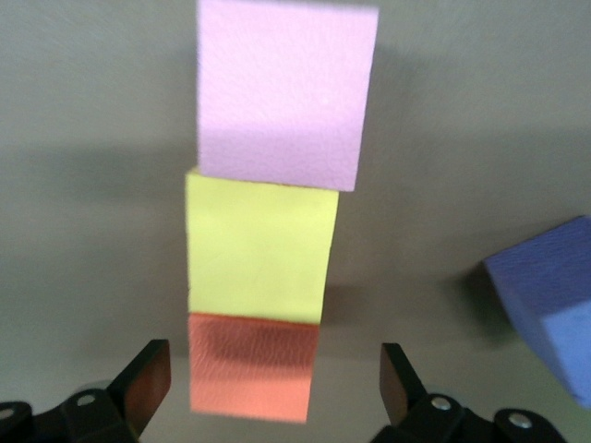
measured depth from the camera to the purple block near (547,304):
6.4 inches
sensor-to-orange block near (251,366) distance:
6.7 inches
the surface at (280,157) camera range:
5.0 inches
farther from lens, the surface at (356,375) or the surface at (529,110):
The surface at (356,375)
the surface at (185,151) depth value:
7.4 inches
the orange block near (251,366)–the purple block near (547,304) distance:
5.5 inches
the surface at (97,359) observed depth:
9.5 inches
